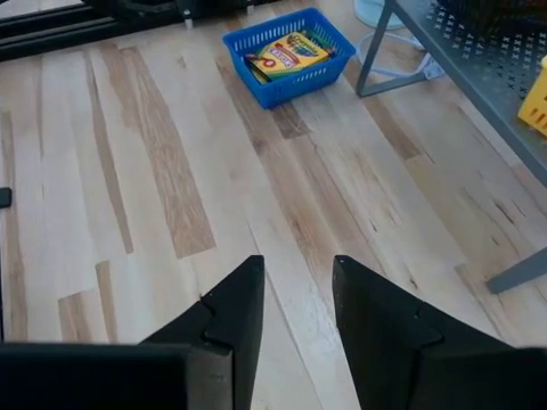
Operator: Find the depth of the spot at pixel <473, 48>.
[A] 138 cm [B] 37 cm [C] 71 cm
Robot: B
Operator: does the camera sit more than 80 cm from the spot at pixel <271, 288>
[A] No [B] Yes
Robot: A
Operator: I'd like to know which is nearer the camera: the spot at pixel <318, 295> or the spot at pixel <292, 63>.
[A] the spot at pixel <292, 63> [B] the spot at pixel <318, 295>
Robot: B
Operator: What's the depth to the spot at pixel <509, 205>?
[A] 95 cm [B] 136 cm [C] 66 cm [D] 46 cm
Robot: D
Operator: If I'm looking through this camera, how far away is the spot at pixel <105, 164>?
[A] 100 cm [B] 47 cm
Robot: B
Operator: Quick check: how far is the spot at pixel <473, 48> from the spot at pixel <509, 205>?
[A] 21 cm [B] 29 cm
Robot: A
